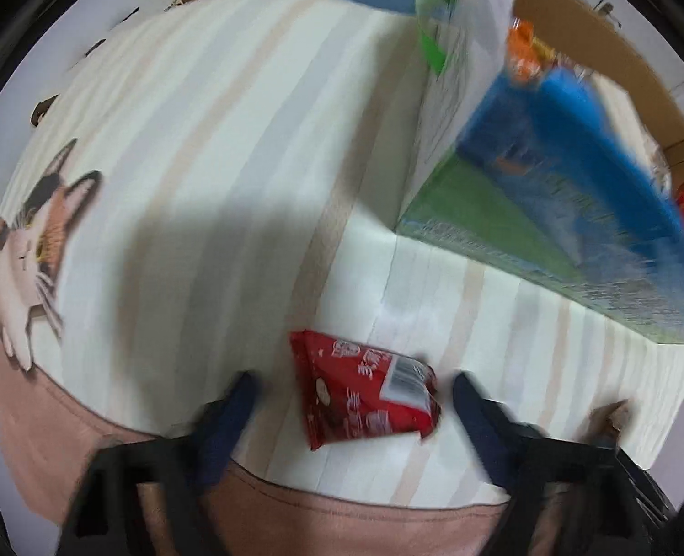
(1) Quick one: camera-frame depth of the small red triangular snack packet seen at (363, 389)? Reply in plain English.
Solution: I'd estimate 4.2 inches.
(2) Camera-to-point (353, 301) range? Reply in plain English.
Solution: Somewhere near 5.1 inches.
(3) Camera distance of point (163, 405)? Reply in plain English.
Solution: About 4.3 inches from the camera.
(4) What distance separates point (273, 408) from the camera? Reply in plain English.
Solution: It's about 4.7 inches away.
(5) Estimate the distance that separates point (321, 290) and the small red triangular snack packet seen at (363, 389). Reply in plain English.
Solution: 1.9 inches
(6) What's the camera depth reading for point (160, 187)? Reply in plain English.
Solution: I'd say 4.6 inches.
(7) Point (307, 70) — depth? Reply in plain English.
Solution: It's roughly 5.3 inches from the lens.
